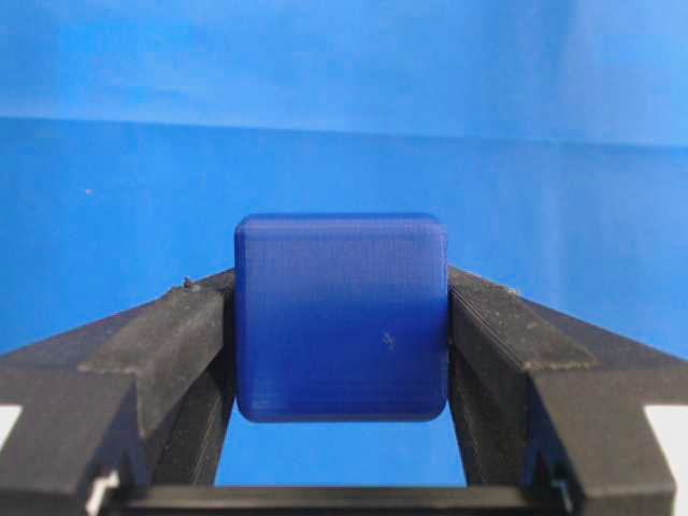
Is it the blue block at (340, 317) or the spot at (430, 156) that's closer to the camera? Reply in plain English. Closer: the blue block at (340, 317)
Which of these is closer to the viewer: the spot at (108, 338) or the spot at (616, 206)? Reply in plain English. Pretty sure it's the spot at (108, 338).
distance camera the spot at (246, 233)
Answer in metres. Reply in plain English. Somewhere near 0.136 m.
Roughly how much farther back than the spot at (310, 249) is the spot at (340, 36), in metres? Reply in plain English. By about 0.241 m.
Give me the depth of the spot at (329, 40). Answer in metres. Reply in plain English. 0.378 m, roughly.
